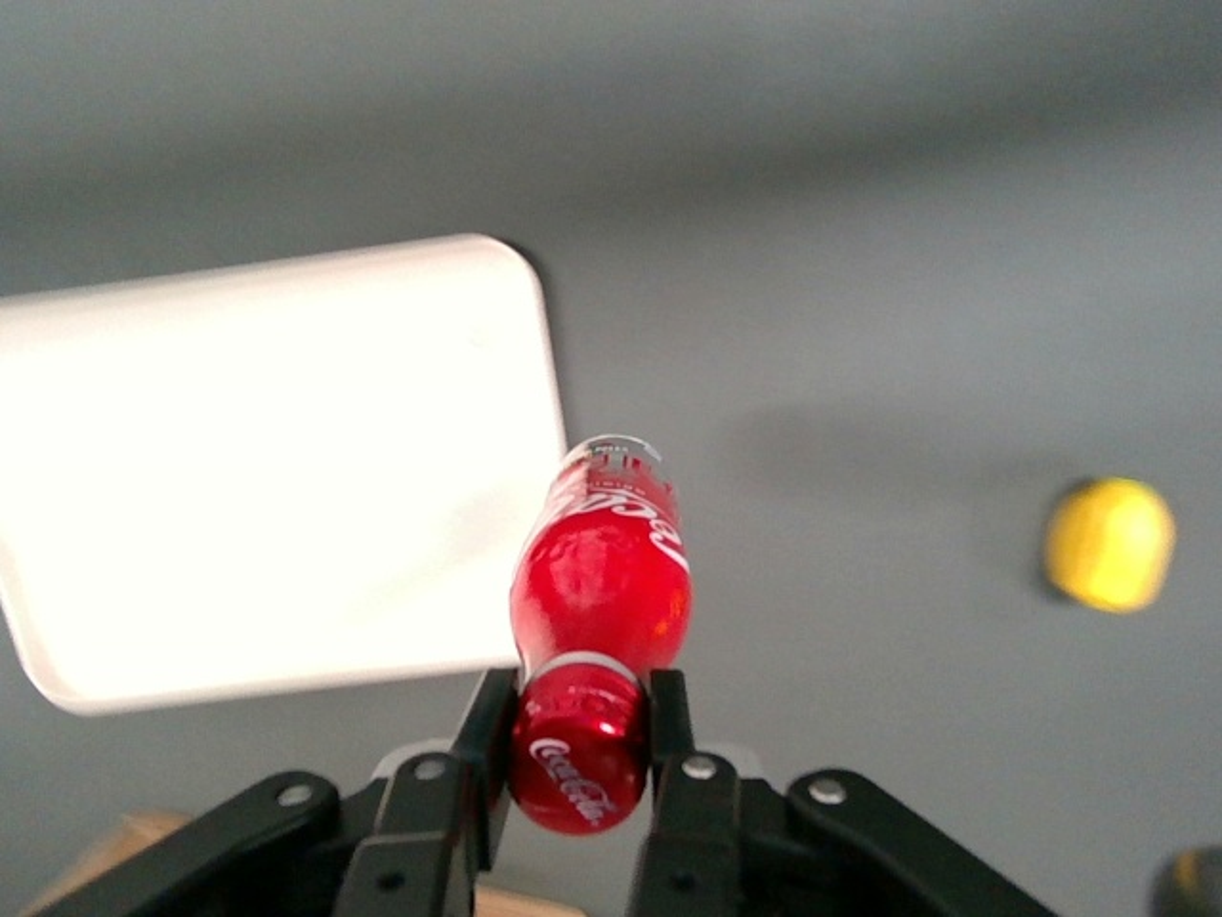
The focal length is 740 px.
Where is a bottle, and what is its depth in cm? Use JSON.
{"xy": [596, 595], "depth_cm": 17.1}
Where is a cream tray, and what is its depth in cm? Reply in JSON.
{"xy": [270, 480], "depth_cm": 46.1}
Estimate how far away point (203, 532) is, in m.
0.468
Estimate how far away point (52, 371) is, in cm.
44.7
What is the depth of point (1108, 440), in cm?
45.6
